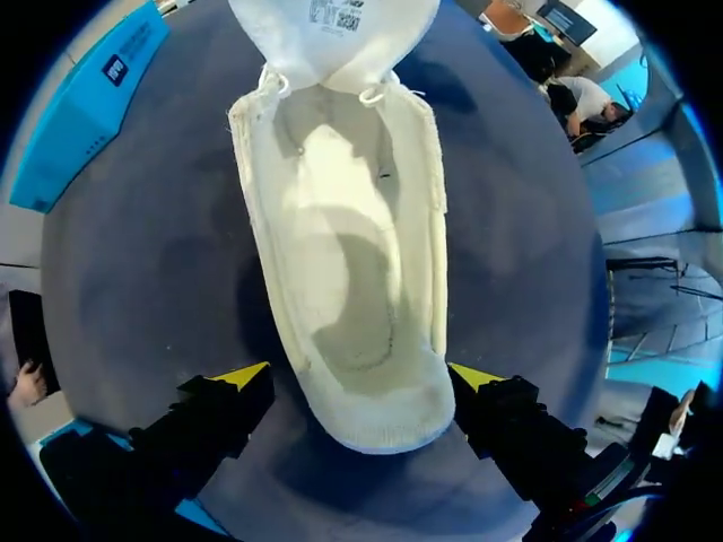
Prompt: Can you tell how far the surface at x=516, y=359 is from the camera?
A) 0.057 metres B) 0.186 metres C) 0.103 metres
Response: B) 0.186 metres

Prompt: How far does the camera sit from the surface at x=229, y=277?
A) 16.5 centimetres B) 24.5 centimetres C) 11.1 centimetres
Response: A) 16.5 centimetres

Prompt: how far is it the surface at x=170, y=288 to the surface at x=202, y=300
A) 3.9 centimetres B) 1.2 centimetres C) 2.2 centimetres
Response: A) 3.9 centimetres

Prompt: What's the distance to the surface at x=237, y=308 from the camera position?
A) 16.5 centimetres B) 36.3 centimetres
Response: A) 16.5 centimetres

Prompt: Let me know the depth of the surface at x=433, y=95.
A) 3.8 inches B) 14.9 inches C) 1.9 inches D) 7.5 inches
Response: D) 7.5 inches

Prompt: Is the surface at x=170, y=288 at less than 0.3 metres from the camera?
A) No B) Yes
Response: B) Yes

